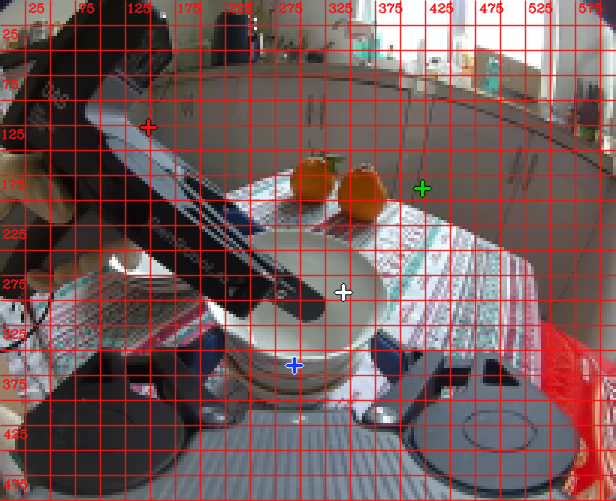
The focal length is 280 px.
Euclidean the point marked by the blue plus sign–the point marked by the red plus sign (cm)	204.6
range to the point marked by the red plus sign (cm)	160.7
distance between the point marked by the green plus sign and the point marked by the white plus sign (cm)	98.6
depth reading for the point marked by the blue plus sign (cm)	12.7
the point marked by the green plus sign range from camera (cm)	100.5
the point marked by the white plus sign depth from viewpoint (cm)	18.4
